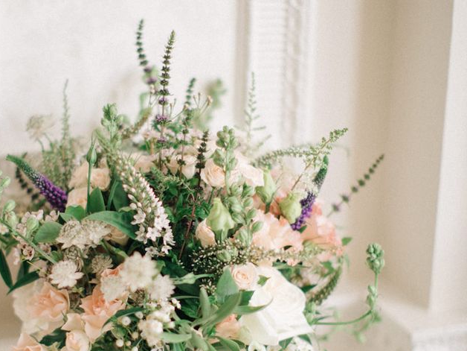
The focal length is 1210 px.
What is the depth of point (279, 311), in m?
1.321
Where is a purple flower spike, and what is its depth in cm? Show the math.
Location: (42, 184)
Opposite edges: (10, 154), (65, 206)
Apparent size = sqrt((65 - 10)^2 + (206 - 154)^2) = 76 px
True size ≈ 8.7 cm
Distance from the camera = focal length * true size / apparent size = 1210 * 8.7 / 76 = 138.5 cm
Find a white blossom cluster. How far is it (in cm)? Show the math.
Location: (147, 212)
Opposite edges: (126, 164), (164, 253)
Apparent size = sqrt((164 - 126)^2 + (253 - 164)^2) = 97 px
True size ≈ 10.2 cm
Distance from the camera = focal length * true size / apparent size = 1210 * 10.2 / 97 = 127.2 cm
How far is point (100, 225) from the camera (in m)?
1.299
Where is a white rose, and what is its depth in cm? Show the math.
Location: (276, 310)
Opposite edges: (273, 345), (278, 270)
Apparent size = sqrt((278 - 273)^2 + (345 - 270)^2) = 75 px
True size ≈ 8.1 cm
Distance from the camera = focal length * true size / apparent size = 1210 * 8.1 / 75 = 130.7 cm
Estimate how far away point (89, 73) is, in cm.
159.5
